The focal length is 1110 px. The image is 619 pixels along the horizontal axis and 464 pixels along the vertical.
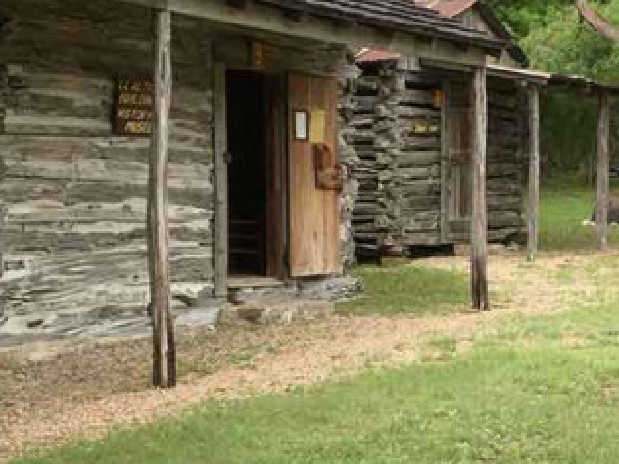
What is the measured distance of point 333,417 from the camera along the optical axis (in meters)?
6.78

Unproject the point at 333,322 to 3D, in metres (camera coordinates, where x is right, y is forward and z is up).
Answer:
(0.26, 11.22, -0.90)

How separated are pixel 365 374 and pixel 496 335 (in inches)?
79.8

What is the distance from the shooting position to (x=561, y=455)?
5.76 m

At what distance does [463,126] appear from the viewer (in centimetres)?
1838

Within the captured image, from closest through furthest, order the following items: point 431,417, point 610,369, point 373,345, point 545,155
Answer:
point 431,417
point 610,369
point 373,345
point 545,155

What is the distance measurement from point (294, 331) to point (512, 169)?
34.5 ft

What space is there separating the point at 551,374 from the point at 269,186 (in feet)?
16.4

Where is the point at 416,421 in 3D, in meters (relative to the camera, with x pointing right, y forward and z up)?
(0.64, 6.60, -1.12)

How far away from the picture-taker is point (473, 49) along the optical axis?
11.5 meters

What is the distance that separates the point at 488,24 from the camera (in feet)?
77.1

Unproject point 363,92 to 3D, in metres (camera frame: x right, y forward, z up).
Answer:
(0.83, 17.04, 2.14)

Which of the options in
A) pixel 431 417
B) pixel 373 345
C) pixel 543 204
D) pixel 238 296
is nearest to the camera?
pixel 431 417

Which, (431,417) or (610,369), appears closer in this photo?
(431,417)

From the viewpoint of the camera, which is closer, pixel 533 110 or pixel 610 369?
pixel 610 369

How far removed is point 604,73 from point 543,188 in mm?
15095

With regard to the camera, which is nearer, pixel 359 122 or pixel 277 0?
pixel 277 0

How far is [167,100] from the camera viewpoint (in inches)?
324

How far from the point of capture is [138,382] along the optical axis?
27.3ft

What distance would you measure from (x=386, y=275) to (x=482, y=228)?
12.0 feet

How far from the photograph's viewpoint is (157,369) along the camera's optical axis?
815cm

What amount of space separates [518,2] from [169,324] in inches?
1064

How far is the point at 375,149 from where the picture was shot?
56.2 feet
